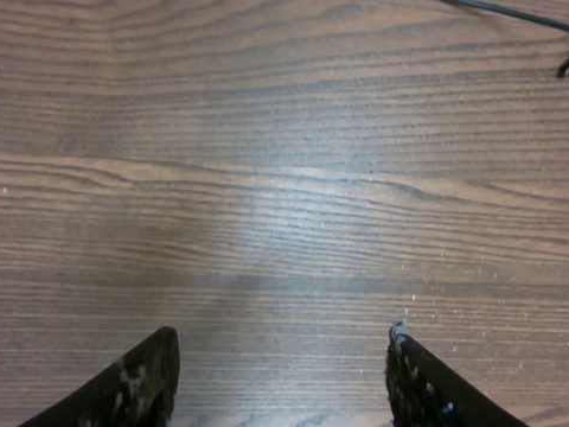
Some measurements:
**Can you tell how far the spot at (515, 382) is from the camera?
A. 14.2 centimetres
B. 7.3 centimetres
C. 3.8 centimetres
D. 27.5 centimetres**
D

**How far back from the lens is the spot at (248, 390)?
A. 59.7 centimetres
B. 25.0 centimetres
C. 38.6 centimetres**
B

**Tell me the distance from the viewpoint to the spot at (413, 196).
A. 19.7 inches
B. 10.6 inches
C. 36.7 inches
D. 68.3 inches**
B

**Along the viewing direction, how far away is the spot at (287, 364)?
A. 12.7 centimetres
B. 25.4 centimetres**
B

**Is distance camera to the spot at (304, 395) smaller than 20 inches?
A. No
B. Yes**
B

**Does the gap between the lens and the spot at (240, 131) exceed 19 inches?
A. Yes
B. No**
B

